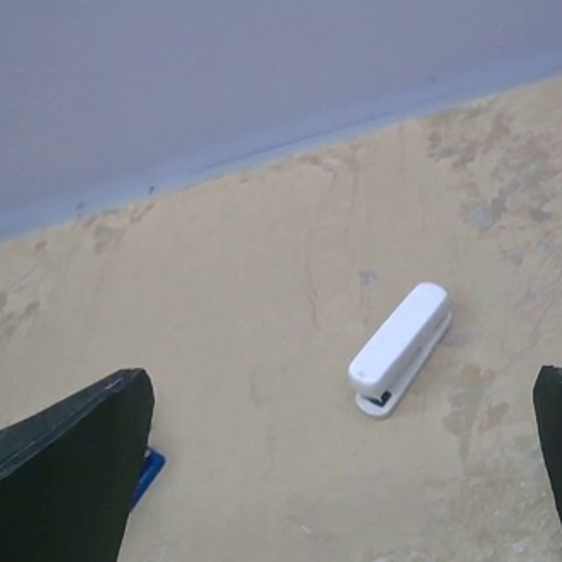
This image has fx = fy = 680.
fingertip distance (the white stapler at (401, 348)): 0.330 metres.
